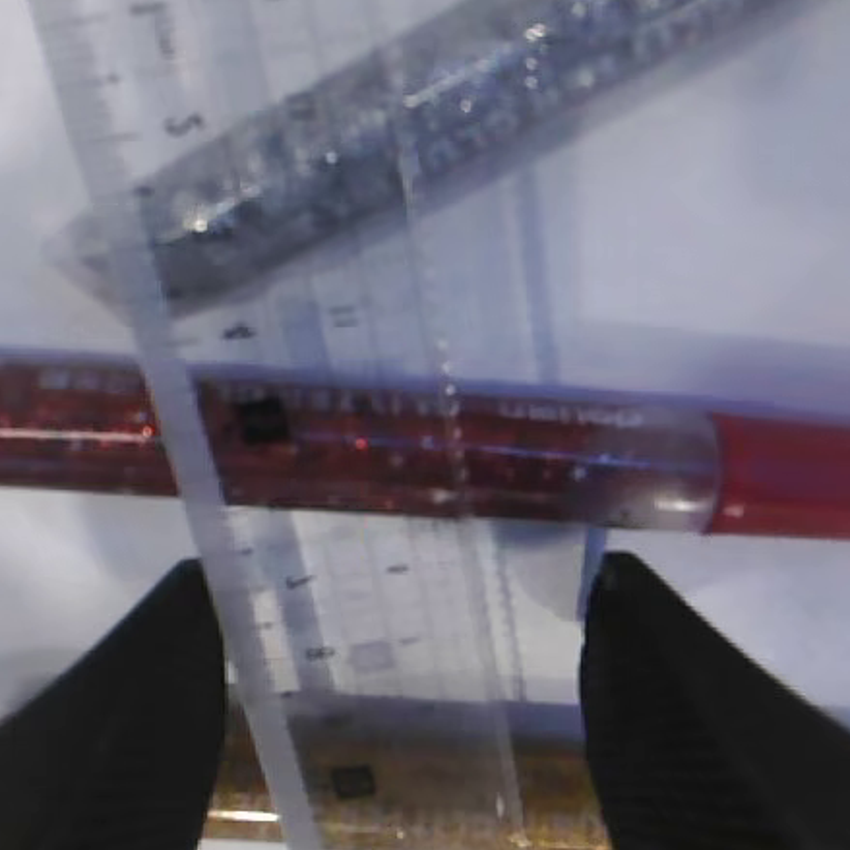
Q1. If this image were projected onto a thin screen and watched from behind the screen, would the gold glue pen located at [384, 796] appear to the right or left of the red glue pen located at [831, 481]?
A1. right

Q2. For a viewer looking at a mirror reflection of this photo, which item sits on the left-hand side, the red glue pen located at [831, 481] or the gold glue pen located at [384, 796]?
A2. the red glue pen

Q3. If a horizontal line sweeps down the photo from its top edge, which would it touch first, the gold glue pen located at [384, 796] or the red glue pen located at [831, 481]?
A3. the red glue pen

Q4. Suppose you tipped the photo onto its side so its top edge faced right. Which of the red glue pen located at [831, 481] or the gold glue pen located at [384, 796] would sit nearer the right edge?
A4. the red glue pen

